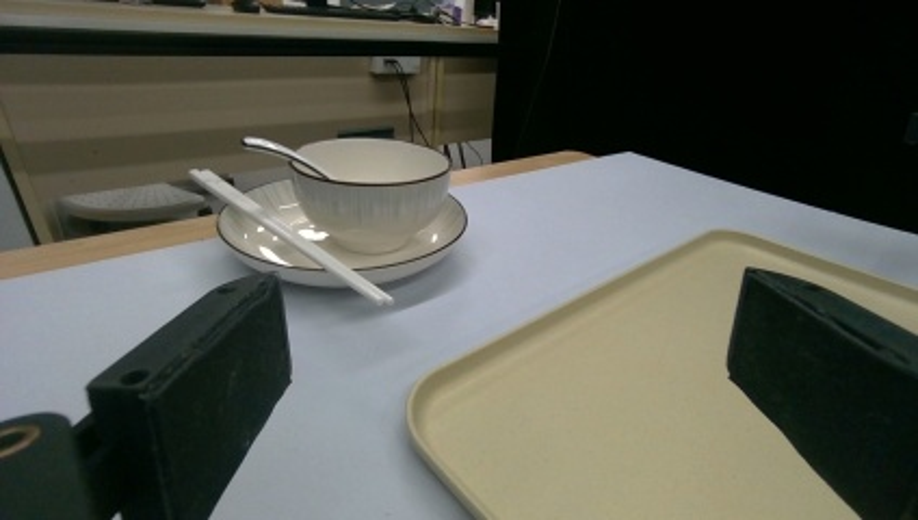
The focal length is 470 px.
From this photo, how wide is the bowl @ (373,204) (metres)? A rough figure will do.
0.10

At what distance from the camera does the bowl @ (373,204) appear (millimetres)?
296

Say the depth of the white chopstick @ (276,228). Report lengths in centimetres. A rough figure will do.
31

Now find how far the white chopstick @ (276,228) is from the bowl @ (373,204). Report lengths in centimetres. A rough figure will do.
7

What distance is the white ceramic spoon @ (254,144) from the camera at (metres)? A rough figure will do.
0.30

